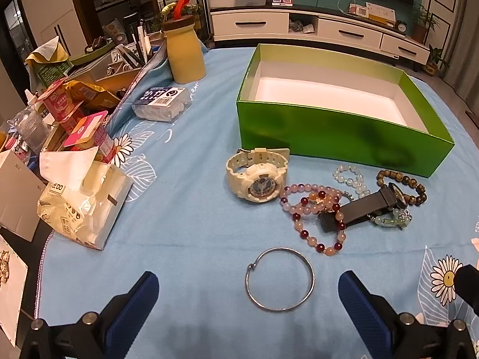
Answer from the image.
Input: On screen, must the white watch move down or up to reach the yellow bottle?
Output: up
Input: Does moving the yellow bottle to where the white watch is mean moving it farther from the camera or closer to the camera?
Output: closer
Input: Fingers open to 3 cm. Is the white watch too wide for them? Reply YES or NO.
Output: YES.
Input: To get to the yellow bottle, which way along the depth axis does the green box seen at column 315, row 123 move, closer to the camera or farther from it?
Output: farther
Input: The yellow bottle is the target. Which way does the white watch have to move in the image to reach it, right or left?
Output: left
Input: If the green box seen at column 315, row 123 stays put, which way does the yellow bottle go to reach it, right or left?
Output: right
